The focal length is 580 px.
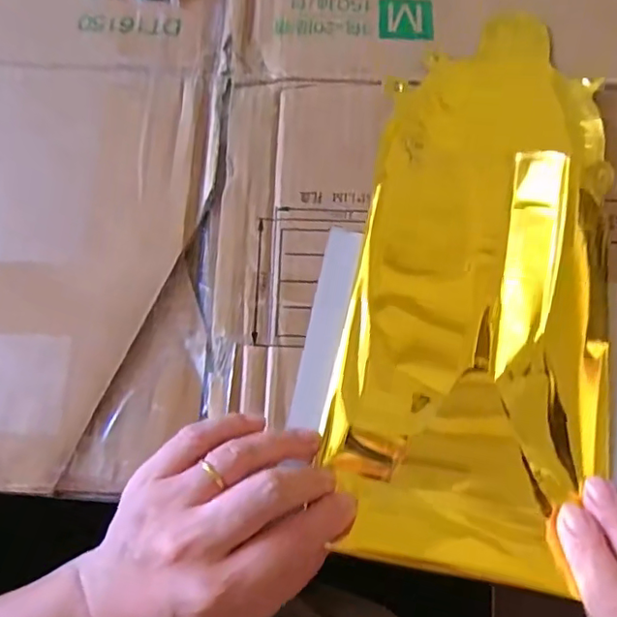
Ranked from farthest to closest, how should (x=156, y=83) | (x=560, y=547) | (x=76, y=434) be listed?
1. (x=156, y=83)
2. (x=76, y=434)
3. (x=560, y=547)

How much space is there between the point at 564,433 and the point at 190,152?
255 mm

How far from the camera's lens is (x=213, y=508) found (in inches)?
9.07

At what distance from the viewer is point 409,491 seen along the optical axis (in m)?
0.278

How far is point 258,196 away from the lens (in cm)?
33.4

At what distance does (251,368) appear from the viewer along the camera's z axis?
11.72 inches

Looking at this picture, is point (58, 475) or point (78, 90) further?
point (78, 90)

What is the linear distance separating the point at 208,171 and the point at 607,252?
0.734 ft

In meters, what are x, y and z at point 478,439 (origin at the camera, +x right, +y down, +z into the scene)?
(0.085, 0.066, 0.284)

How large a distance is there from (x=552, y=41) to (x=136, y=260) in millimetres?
284

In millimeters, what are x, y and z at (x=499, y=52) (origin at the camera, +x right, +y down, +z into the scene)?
(115, -153, 363)

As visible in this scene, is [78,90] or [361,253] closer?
[361,253]

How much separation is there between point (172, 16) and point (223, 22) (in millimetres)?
33

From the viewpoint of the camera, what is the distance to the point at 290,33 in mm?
378

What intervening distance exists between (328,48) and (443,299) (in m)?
0.178

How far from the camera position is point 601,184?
31.3cm

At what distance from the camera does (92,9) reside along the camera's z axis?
39.0 cm

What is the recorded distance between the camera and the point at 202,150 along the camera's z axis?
34.6 centimetres

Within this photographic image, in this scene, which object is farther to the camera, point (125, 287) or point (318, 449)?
point (125, 287)

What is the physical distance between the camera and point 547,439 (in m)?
0.280

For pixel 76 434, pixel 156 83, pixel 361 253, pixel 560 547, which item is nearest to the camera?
pixel 560 547

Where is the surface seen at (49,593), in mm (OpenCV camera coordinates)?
(-115, 127, 248)
